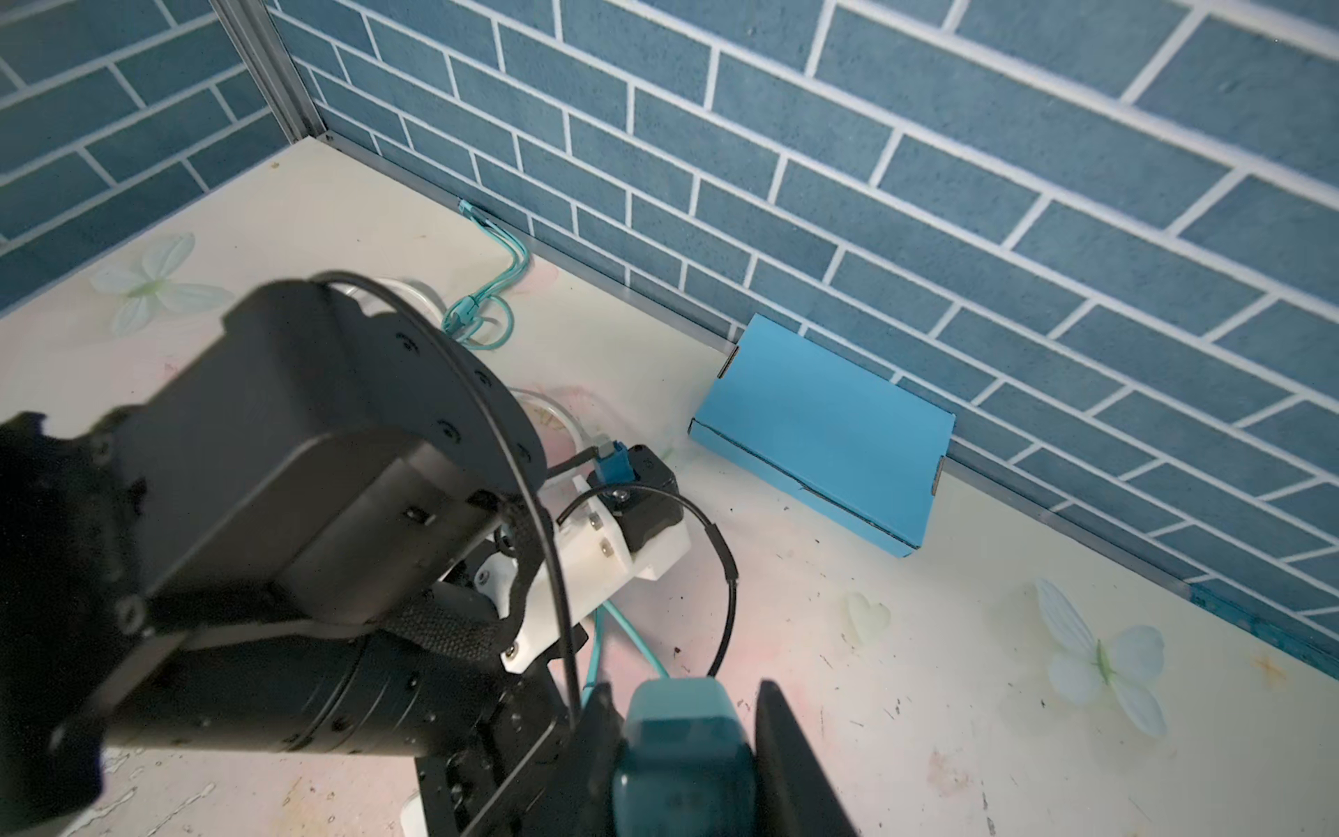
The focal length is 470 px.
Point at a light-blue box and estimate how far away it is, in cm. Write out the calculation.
Pixel: (811, 423)
Edge pixels: (719, 373), (935, 491)
Size in the image = sqrt((935 - 719)**2 + (491 - 373)**2) = 246 px
True size ~ 19.9 cm
Distance from the camera = focal length * true size / size in the image = 470 * 19.9 / 246 = 38.0 cm
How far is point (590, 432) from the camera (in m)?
0.403
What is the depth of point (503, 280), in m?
0.460
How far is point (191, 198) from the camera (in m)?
0.508
